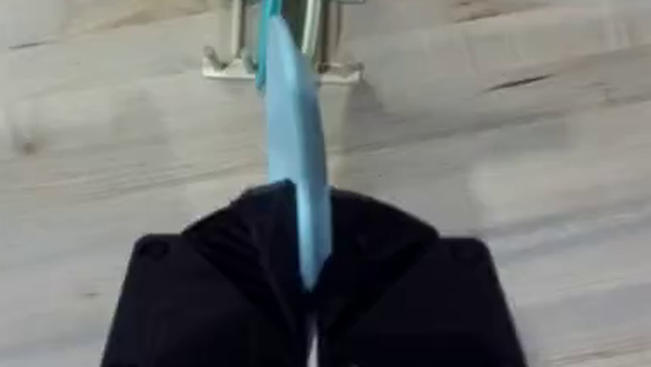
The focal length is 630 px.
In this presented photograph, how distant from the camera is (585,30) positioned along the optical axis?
1.703 ft

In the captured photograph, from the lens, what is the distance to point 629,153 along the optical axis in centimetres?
52.0

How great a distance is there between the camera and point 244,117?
0.510m

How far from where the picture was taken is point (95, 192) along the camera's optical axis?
0.506 m

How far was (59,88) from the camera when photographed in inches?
19.91

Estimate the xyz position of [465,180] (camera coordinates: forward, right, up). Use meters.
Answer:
(0.516, 0.113, 0.002)

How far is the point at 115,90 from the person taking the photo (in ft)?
1.664

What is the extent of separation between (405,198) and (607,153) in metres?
0.169

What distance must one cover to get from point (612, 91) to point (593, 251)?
0.431ft

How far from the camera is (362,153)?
0.513 metres

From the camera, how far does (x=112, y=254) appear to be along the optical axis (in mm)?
507

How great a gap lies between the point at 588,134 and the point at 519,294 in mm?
142

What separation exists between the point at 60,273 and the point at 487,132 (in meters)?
0.366

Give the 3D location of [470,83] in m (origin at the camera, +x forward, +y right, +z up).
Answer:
(0.516, 0.119, 0.083)
